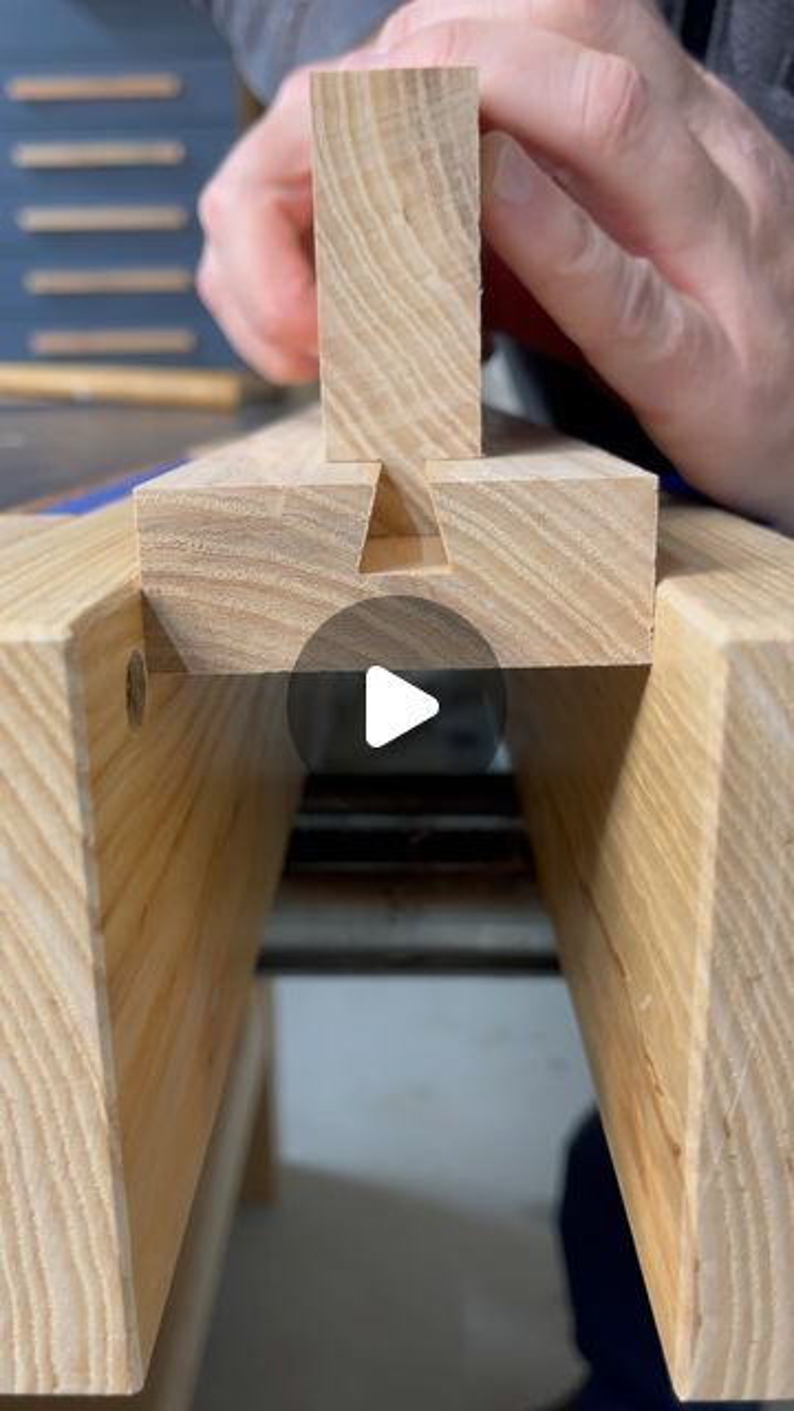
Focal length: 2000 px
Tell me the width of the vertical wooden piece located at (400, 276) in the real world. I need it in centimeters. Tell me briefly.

In reality, the vertical wooden piece located at (400, 276) is 2.2 cm wide.

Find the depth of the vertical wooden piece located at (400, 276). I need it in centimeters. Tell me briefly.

The depth of the vertical wooden piece located at (400, 276) is 28.3 cm.

